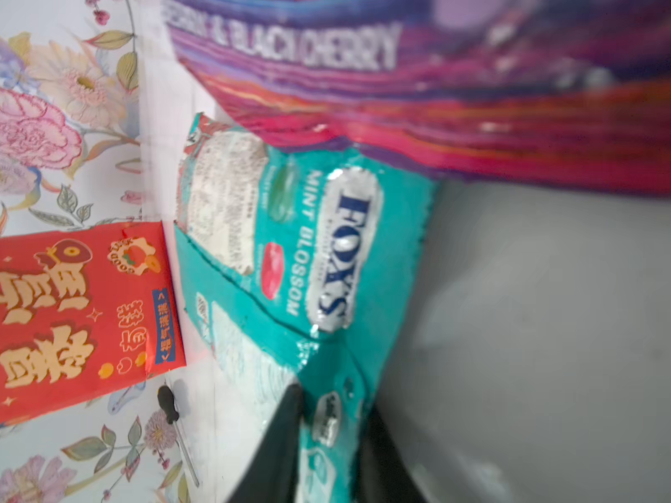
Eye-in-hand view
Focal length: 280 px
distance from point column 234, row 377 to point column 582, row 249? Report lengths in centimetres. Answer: 12.5
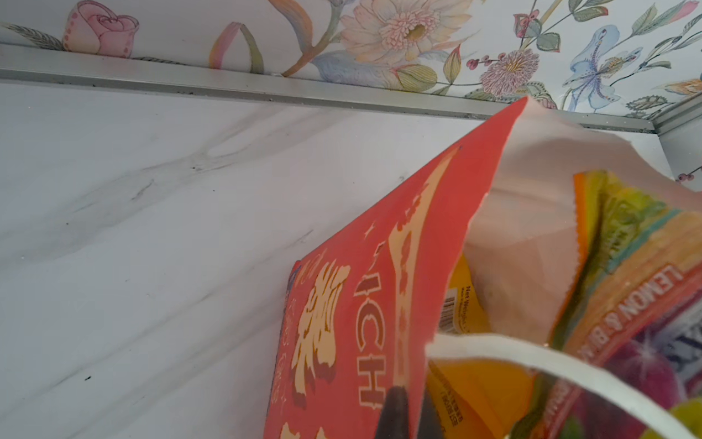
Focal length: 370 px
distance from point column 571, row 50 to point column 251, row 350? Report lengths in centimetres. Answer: 51.3
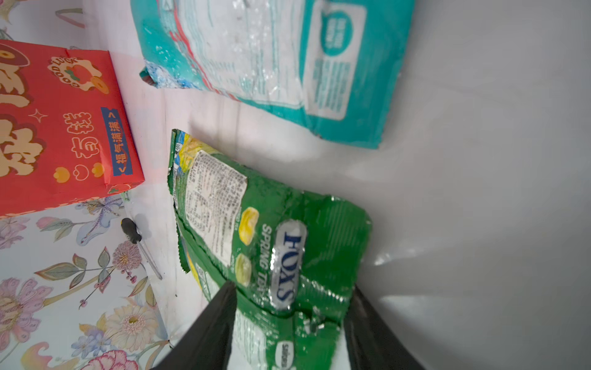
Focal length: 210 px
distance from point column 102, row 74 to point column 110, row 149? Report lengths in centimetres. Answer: 11.2
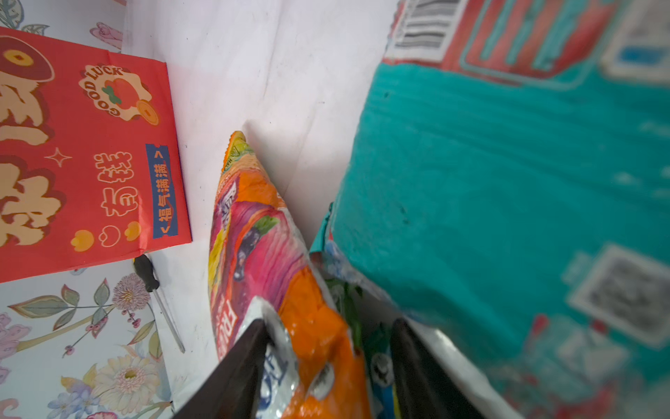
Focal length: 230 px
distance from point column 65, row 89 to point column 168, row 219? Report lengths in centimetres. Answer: 13.8
